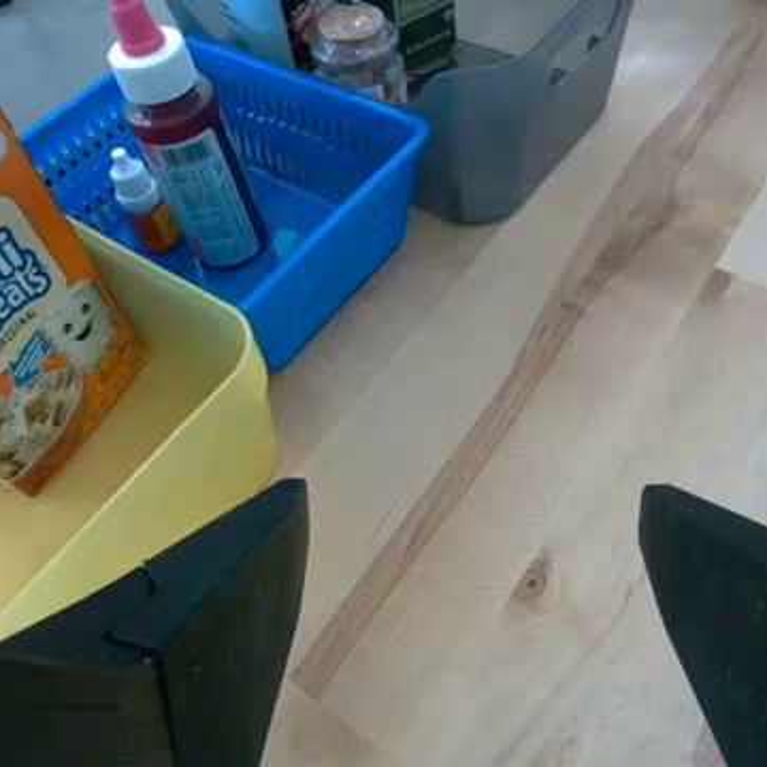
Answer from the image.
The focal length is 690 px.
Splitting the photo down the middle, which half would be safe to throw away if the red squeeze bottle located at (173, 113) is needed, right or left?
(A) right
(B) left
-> A
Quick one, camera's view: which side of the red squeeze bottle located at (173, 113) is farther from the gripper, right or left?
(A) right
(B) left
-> B
